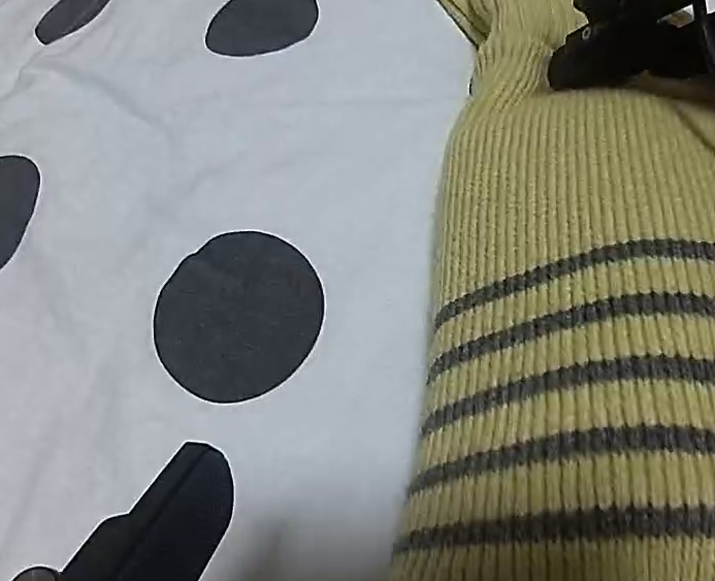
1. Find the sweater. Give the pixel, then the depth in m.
(611, 313), 0.14 metres
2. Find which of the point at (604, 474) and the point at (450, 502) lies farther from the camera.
point at (450, 502)
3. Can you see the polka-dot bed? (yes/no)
yes
